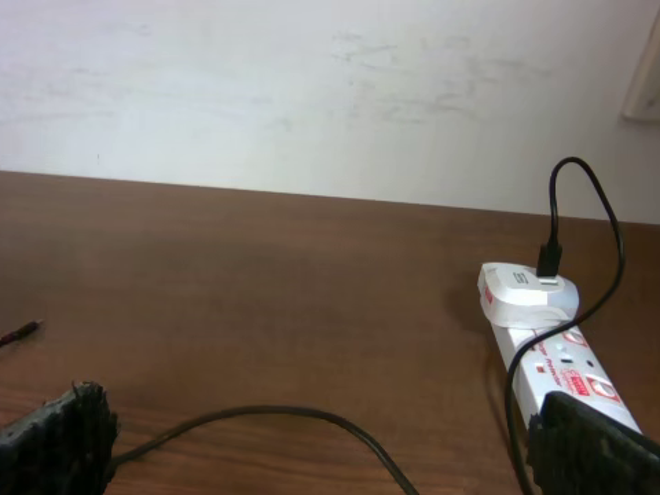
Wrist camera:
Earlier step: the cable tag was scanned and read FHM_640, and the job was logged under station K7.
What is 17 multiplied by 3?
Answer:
It's 51.
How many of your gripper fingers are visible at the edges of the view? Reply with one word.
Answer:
Two
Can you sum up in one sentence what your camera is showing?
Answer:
A white power strip with an adapter and a black cable plugged into it sits on a brown wooden surface, with another dark cable nearby.
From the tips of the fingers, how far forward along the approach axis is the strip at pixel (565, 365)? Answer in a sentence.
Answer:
The fingertips would come level with the strip at pixel (565, 365) after a forward move of 18.5 centimeters.
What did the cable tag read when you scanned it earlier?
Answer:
It read FHM_640.
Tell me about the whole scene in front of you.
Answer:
I see a brown wooden surface against a white wall that has some scuff marks. On the right, a white power strip with red markings holds a white adapter, and a black cable is plugged into the adapter. Another dark cable curves across the foreground, and a thin dark item with a reddish part lies at the left edge.
